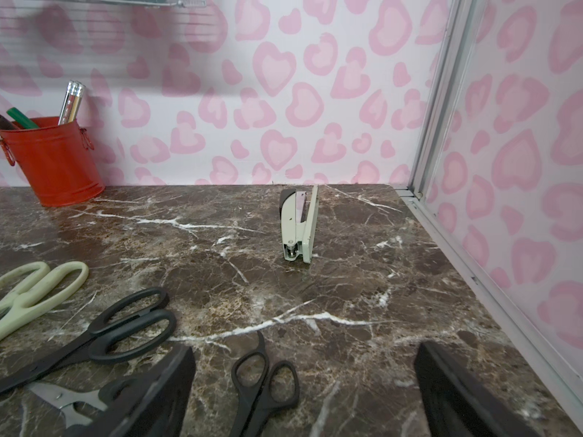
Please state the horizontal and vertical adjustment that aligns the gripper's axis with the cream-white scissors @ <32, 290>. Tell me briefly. It's 0.272 m to the left and 0.083 m down.
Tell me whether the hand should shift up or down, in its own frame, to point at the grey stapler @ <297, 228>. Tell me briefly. Go down.
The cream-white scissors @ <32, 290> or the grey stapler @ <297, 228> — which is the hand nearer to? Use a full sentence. Relative to the fingertips, the closer of the cream-white scissors @ <32, 290> and the grey stapler @ <297, 228> is the grey stapler.
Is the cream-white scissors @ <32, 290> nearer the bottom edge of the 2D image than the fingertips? No.
